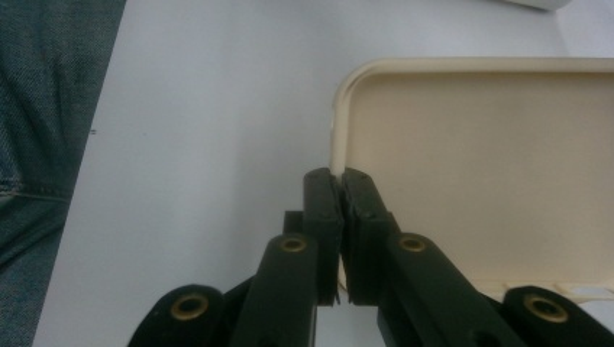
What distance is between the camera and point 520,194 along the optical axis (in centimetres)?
13.3

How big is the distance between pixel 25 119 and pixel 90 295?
153 mm

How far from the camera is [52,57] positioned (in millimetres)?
228

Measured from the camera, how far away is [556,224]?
13.7 cm

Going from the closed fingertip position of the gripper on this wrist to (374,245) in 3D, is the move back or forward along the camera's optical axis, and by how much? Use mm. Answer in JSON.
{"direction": "back", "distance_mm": 37}

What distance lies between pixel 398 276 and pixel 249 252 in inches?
4.59

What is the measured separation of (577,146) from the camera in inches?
5.08

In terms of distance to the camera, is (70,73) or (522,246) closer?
(522,246)

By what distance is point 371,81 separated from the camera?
0.120 metres

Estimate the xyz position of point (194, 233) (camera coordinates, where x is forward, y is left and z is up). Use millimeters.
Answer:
(165, 59, -32)

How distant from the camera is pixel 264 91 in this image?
20.5 cm

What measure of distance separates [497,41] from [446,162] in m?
0.212

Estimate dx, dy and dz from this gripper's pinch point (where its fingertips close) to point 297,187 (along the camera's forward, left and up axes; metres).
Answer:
(0.073, 0.014, -0.002)

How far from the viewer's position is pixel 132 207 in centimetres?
16.4

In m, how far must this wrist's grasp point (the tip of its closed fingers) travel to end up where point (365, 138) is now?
0.029

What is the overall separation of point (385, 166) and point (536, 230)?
0.244 feet

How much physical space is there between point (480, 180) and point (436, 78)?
4.7cm

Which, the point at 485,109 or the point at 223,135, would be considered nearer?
the point at 485,109

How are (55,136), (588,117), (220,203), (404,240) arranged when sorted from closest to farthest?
(404,240)
(588,117)
(220,203)
(55,136)

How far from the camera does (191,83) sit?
0.197m

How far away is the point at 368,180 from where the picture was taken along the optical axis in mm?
96

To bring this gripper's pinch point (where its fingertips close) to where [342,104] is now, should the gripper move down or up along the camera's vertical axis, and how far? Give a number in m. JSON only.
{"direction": "up", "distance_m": 0.031}

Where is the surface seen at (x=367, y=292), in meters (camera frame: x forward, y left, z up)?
(0.078, -0.015, -0.030)

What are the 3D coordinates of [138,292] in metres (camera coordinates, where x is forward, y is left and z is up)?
(0.150, 0.081, -0.058)

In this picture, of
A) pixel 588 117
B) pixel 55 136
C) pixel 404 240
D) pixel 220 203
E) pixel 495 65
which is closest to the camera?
pixel 404 240

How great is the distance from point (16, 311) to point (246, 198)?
159 millimetres
